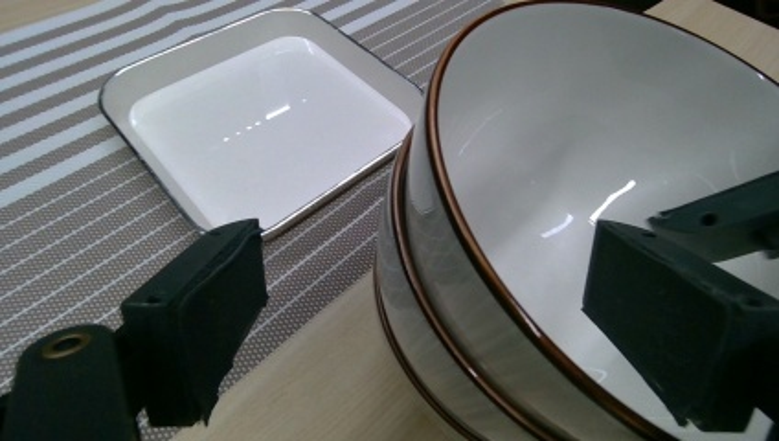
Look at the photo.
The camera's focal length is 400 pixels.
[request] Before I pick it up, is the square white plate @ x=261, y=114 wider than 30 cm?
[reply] No
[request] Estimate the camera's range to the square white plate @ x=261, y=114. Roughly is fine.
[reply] Somewhere near 25 cm.
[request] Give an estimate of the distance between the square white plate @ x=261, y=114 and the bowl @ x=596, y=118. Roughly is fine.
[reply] roughly 19 cm
